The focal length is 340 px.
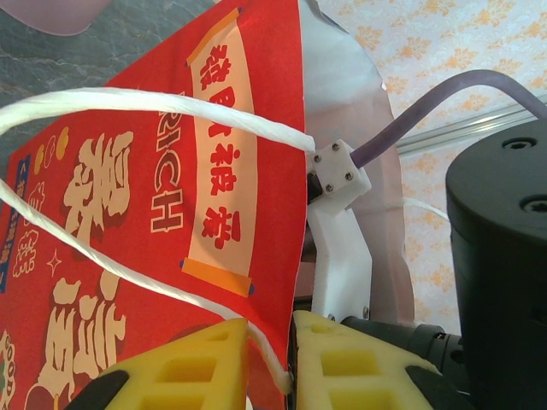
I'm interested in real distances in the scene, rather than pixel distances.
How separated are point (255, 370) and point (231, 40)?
0.117 meters

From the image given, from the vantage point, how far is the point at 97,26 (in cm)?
35.5

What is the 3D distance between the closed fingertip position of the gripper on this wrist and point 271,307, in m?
0.007

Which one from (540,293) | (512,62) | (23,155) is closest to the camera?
(540,293)

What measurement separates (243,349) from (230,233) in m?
0.046

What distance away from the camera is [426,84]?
691 mm

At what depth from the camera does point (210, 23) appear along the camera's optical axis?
14.3 cm

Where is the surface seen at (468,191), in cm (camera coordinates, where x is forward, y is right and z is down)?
(6.8, 4.1, -0.3)

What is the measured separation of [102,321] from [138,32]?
370mm

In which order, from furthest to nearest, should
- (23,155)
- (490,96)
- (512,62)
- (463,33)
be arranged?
(490,96), (512,62), (463,33), (23,155)

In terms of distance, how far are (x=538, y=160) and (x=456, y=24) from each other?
2.072 ft

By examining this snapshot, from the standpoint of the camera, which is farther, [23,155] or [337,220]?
[23,155]

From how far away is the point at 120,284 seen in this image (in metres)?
0.145

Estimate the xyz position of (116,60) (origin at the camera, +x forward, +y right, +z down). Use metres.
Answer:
(0.366, -0.168, -0.160)

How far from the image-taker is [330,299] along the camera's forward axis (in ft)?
0.441

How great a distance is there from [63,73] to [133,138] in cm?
22.7

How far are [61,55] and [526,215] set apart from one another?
385mm

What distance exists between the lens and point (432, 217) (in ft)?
2.569

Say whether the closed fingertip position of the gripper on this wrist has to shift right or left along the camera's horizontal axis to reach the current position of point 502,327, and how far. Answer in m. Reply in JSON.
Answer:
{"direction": "right", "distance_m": 0.045}

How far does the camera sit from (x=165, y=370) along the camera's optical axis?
0.065 metres

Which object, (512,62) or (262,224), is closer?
(262,224)

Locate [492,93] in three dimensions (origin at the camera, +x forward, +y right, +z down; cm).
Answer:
(69.8, 46.9, -23.6)

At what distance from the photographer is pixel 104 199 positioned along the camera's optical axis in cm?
16.6

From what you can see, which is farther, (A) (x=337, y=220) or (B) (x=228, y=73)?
(A) (x=337, y=220)

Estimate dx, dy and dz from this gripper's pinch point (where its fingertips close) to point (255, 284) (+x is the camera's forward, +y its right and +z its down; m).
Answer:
(0.009, -0.006, -0.011)

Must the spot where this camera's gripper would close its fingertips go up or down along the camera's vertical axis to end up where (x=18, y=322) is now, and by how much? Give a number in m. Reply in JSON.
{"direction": "down", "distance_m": 0.034}

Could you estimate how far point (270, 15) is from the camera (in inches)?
4.62
